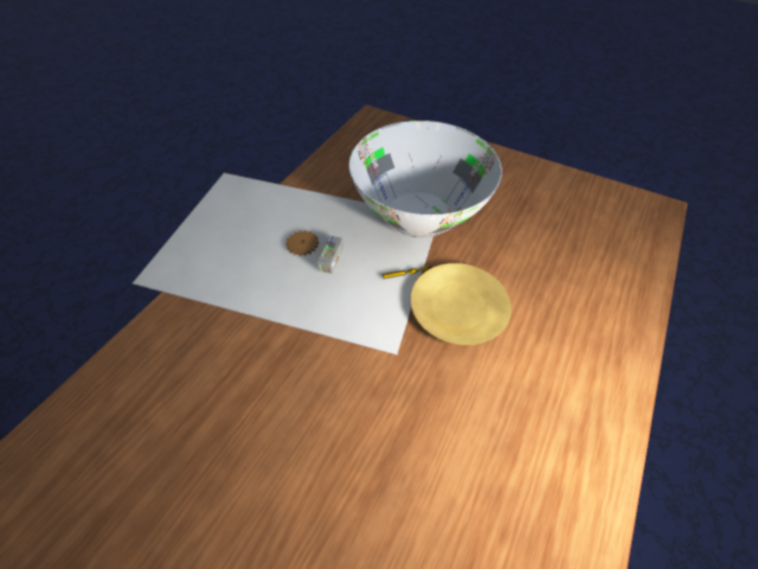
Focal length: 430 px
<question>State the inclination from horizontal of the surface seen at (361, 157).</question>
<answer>69°</answer>
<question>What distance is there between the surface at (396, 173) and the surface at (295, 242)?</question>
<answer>231 mm</answer>
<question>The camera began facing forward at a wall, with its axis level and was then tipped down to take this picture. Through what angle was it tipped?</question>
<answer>52°</answer>
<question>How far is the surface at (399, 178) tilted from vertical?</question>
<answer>36°</answer>
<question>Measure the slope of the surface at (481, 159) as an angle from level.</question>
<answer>67°</answer>
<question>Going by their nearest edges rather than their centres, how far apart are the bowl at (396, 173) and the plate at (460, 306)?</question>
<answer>53 mm</answer>
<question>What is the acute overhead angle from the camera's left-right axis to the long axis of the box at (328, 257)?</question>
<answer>74°</answer>
